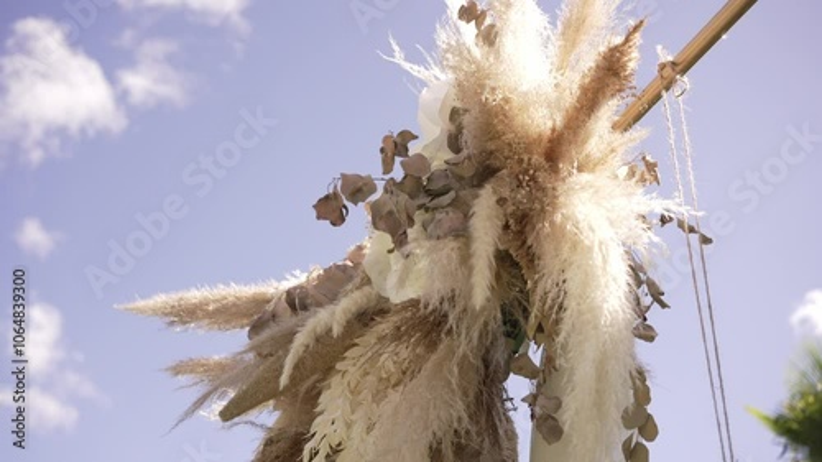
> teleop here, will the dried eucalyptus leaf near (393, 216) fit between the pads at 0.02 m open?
No
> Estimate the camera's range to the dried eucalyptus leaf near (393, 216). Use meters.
2.101 m
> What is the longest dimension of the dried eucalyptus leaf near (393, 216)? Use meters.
0.085 m
